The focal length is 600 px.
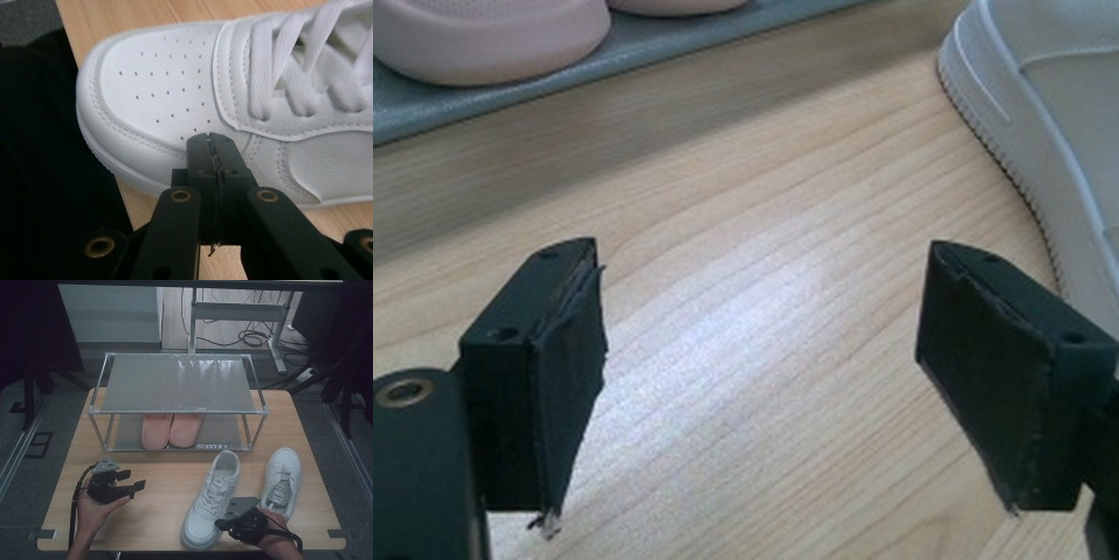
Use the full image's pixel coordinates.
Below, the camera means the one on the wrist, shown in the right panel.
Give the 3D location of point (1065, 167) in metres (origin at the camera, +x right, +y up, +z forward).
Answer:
(0.125, 0.044, 0.237)

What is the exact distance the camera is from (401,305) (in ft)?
0.541

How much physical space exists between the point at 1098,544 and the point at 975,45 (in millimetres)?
254

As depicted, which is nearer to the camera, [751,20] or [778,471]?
[778,471]

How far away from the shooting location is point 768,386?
183 millimetres

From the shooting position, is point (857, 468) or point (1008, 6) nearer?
point (857, 468)

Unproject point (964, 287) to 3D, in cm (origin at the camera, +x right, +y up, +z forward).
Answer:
(3.5, -0.1, 9.6)

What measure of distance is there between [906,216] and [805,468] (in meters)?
0.116

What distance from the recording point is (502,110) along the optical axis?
0.704 feet

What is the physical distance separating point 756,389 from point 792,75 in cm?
15.7

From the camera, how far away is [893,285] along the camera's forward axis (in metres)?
0.219

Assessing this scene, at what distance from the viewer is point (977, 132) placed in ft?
0.928

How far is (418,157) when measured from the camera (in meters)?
0.193

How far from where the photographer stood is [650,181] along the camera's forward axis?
0.705 feet

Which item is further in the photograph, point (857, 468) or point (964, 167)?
point (964, 167)

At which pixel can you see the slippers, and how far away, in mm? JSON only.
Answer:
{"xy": [458, 6], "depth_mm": 186}

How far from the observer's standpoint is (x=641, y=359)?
0.578 ft

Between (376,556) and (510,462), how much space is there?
2.9 cm
